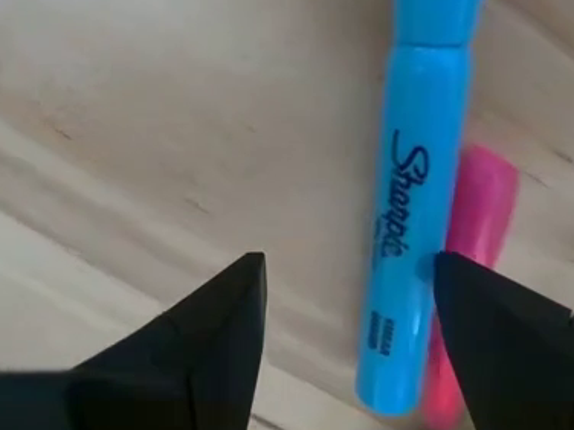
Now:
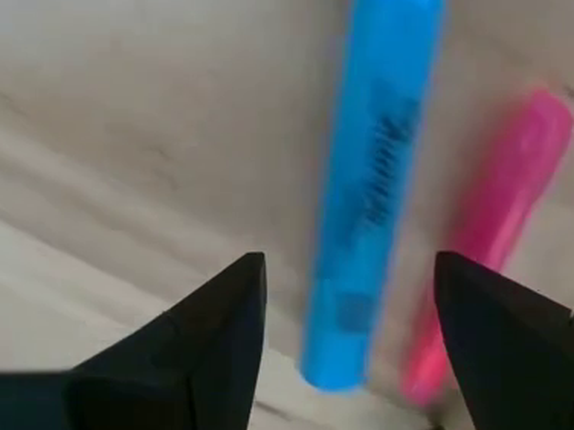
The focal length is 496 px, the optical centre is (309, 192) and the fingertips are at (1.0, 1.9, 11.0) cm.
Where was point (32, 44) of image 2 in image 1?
[92, 86]
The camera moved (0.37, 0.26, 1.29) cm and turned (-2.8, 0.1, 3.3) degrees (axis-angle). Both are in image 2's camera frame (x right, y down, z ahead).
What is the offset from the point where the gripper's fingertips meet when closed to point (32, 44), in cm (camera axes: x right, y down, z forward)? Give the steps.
Same point in image 1: (92, 86)
Lens distortion: small
Corrected for the turn = (92, 86) rotated by (2.8, -0.1, -3.3) degrees = (82, 73)
Disparity in x = 82 - 32 = 50 px
Pixels from centre = 82 - 309 = -227 px
Depth = (focal length × move right - pixels from centre × move ahead) / disparity = (496 × 0.37 - (-227) × 1.29) / 50 = (183.52 - (-292.83)) / 50 = 476.35 / 50 = 9.5 cm
Right of the camera = (x - centre x) × depth / focal length = (32 - 309) × 9.5 / 496 = -5.3 cm
Down from the camera = (y - centre y) × depth / focal length = (44 - 192) × 9.5 / 496 = -2.8 cm
Offset = (right, down, depth) - fingertips = (-5.3, -2.8, 9.5) - (1.0, 1.9, 11.0) = (-6.3, -4.7, -1.5) cm
Between the fingers? no
